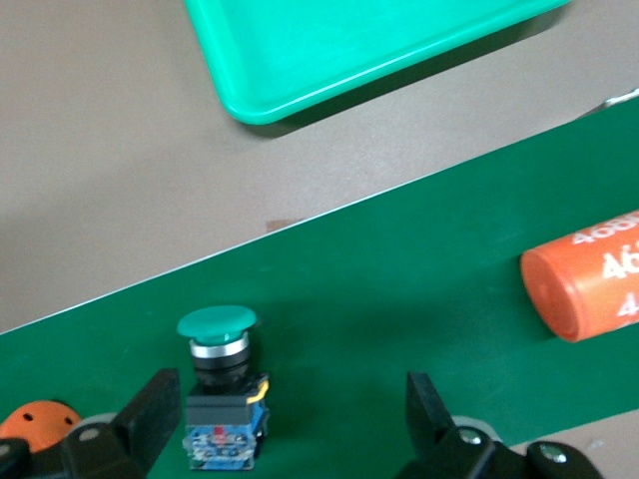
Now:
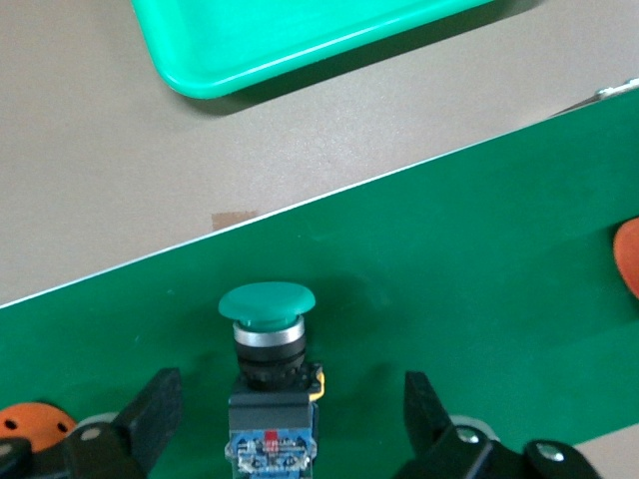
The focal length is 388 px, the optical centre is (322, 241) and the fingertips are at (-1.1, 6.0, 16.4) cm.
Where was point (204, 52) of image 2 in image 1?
[258, 86]
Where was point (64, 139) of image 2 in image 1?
[146, 163]
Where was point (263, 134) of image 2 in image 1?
[308, 152]
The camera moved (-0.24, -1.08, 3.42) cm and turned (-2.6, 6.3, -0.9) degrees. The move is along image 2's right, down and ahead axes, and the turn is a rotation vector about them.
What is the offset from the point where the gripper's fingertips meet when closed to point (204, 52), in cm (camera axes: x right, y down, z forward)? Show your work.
In image 1: (258, 86)
Lens distortion: small, but the parallax is too slight for a reliable depth
Depth by eye ≈ 23.5 cm
Right of the camera ≈ -7.2 cm
Down from the camera ≈ -11.6 cm
Offset = (right, down, depth) − fingertips = (-7.2, -11.6, 23.5) − (-1.1, 6.0, 16.4) = (-6.1, -17.6, 7.1) cm
Between the fingers? no
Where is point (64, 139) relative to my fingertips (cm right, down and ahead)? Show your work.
In image 1: (146, 163)
Lens distortion: small, but the parallax is too slight for a reliable depth
Depth by eye ≈ 23.8 cm
Right of the camera ≈ -16.0 cm
Down from the camera ≈ -6.3 cm
Offset = (right, down, depth) − fingertips = (-16.0, -6.3, 23.8) − (-1.1, 6.0, 16.4) = (-14.9, -12.3, 7.4) cm
Between the fingers? no
